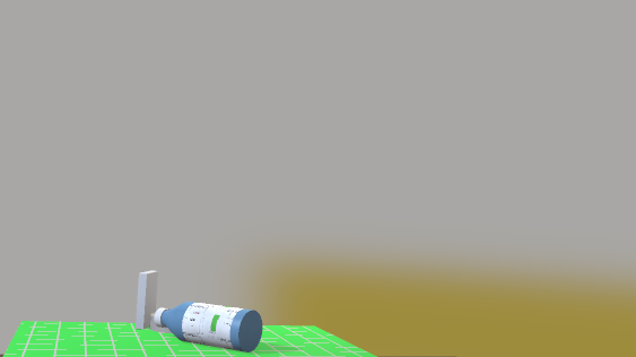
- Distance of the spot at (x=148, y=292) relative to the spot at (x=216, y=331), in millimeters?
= 225
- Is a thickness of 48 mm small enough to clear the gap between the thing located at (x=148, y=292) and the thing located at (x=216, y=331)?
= Yep.
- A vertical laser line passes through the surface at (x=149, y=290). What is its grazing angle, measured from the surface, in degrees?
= 0
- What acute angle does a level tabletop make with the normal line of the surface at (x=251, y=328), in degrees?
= 0
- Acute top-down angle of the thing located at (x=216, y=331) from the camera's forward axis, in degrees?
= 60
